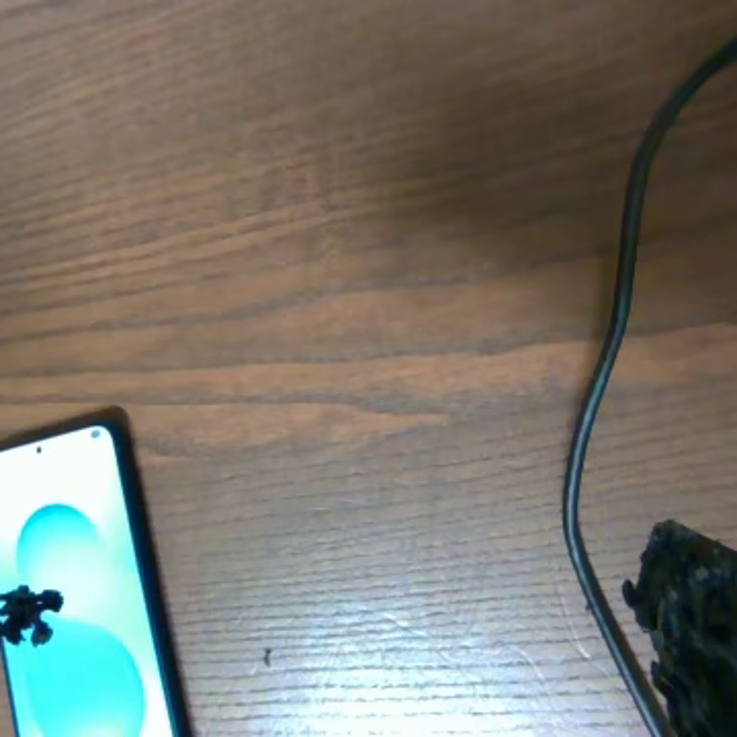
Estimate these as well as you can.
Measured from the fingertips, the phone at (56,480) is 0.198 metres away.
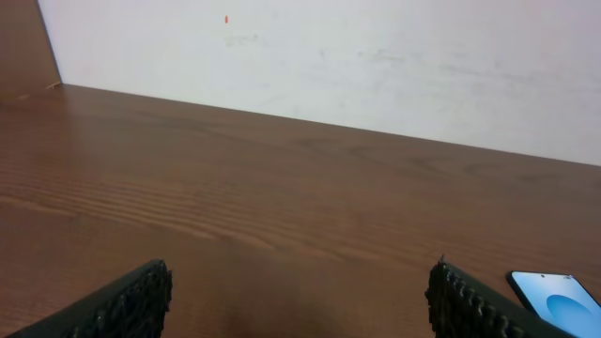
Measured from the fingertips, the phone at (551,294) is 0.340 metres away.
